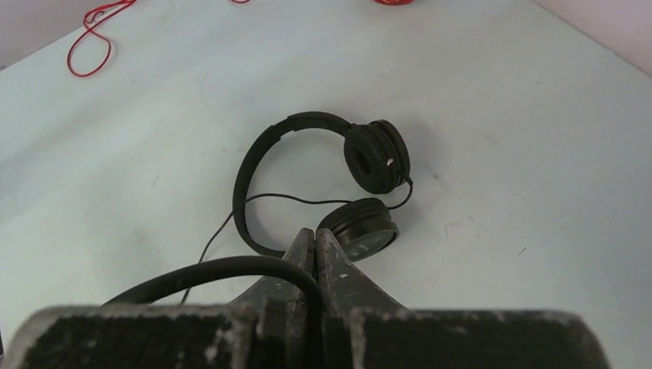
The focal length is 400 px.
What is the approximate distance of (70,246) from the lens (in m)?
0.43

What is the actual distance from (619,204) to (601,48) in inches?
7.47

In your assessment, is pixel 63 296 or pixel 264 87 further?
pixel 264 87

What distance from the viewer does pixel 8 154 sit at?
1.665ft

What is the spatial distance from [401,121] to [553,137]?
152 mm

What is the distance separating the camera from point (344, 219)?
1.081 ft

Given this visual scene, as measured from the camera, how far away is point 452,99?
444mm

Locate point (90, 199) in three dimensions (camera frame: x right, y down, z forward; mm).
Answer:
(-274, 17, 455)

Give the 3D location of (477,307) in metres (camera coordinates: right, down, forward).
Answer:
(0.130, 0.105, 0.344)

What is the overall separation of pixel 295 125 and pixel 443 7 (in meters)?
0.25

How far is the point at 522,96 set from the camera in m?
0.43

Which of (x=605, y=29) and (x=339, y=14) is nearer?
(x=605, y=29)

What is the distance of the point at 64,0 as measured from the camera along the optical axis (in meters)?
0.63

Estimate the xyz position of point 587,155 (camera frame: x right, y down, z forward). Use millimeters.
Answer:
(254, -28, 392)

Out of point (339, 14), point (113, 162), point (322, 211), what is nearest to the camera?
point (322, 211)

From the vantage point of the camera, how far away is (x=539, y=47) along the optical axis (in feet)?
1.51

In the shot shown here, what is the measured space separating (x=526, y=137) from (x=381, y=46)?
0.20 metres

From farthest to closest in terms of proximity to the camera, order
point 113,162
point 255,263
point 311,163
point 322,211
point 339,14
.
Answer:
point 339,14 > point 113,162 > point 311,163 > point 322,211 > point 255,263

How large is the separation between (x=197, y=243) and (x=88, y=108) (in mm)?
271

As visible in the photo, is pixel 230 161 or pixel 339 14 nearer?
pixel 230 161

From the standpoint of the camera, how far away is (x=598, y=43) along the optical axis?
1.500 ft

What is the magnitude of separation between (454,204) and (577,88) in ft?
0.63

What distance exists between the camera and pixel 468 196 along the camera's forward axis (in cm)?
39.1
